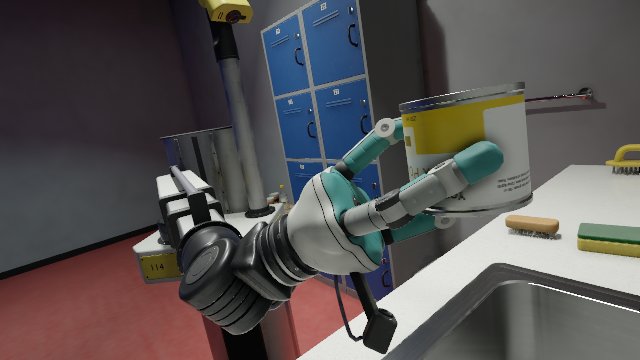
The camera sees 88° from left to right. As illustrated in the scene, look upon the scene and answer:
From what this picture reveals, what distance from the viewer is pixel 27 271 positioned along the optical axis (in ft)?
12.370

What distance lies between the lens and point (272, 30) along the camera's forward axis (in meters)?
2.115

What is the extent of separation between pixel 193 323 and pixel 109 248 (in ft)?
8.463

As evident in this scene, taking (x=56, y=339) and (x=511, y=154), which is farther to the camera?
(x=56, y=339)

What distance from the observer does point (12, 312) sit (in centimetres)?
282.0

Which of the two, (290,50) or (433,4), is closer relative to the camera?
(433,4)

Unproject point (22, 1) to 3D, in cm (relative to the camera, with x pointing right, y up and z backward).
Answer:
(-322.1, 193.3, -361.3)

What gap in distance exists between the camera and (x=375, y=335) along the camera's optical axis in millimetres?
234

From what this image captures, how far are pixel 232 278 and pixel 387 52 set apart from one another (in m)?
1.625

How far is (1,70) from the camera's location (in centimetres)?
354.5

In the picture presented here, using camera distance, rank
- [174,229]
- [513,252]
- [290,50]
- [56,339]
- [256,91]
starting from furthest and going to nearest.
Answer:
[256,91] > [56,339] > [290,50] > [513,252] > [174,229]

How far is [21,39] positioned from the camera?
3.627 metres

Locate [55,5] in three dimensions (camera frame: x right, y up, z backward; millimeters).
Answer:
(-3000, 1980, -3785)

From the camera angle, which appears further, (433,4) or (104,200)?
(104,200)

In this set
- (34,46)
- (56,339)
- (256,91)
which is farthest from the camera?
(34,46)

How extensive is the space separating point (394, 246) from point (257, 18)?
7.787 feet

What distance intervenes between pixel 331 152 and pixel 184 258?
163.4 centimetres

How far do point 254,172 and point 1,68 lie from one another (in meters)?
4.302

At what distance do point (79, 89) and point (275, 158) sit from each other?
2620 mm

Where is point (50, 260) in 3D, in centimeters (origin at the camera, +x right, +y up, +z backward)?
(-314.3, -93.9, -389.2)

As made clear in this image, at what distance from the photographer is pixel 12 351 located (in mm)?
2244

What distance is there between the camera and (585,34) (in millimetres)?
1305

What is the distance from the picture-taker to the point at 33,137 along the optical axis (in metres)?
3.738
